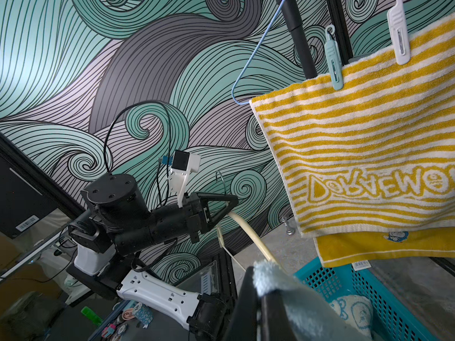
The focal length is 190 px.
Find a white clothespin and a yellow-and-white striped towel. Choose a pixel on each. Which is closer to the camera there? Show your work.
White clothespin: at (396, 13), depth ≈ 20.5 cm
Yellow-and-white striped towel: at (398, 153), depth ≈ 28.5 cm
Depths: 20.5 < 28.5
Closer to the camera: white clothespin
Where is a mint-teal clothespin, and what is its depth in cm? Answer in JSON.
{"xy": [330, 46], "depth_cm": 24.4}
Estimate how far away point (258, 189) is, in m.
0.76
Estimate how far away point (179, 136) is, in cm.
61.8
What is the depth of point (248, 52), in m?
0.59
